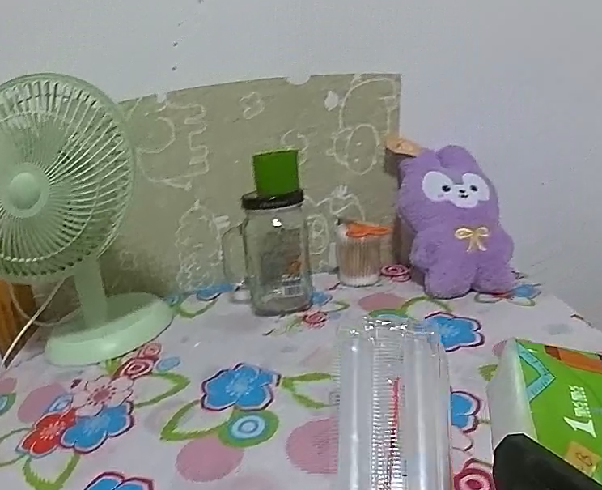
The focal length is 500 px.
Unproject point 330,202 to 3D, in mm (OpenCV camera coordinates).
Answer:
(40, -61, 706)

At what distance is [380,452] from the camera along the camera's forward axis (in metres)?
0.093

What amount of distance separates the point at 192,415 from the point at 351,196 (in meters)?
0.405

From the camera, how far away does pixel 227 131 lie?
2.195 ft

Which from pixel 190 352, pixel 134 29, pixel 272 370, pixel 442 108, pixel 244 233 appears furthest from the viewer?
pixel 442 108

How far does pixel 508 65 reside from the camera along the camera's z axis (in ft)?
2.204

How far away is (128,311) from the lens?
0.606 m

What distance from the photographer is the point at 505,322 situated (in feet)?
1.673

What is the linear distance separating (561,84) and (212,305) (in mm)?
612

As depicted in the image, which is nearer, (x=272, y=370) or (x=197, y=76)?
(x=272, y=370)

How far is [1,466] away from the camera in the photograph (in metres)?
0.358

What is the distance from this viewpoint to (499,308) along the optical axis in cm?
54.8

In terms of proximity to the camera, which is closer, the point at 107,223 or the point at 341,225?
the point at 107,223

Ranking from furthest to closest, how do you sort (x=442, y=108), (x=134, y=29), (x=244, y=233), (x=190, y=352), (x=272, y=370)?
(x=442, y=108) → (x=134, y=29) → (x=244, y=233) → (x=190, y=352) → (x=272, y=370)

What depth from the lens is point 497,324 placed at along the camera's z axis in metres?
0.507

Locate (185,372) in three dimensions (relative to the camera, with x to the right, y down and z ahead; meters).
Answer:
(-0.117, 0.120, 0.478)

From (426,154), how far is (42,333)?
1.925 ft

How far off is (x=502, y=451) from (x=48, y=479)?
37.2 centimetres

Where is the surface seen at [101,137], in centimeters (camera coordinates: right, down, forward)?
(-19.3, -11.5, 45.3)

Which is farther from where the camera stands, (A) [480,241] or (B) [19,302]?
(B) [19,302]

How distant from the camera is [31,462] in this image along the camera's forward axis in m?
0.358

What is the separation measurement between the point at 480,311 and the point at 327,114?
1.102 ft

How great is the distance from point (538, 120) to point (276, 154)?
41.7 cm
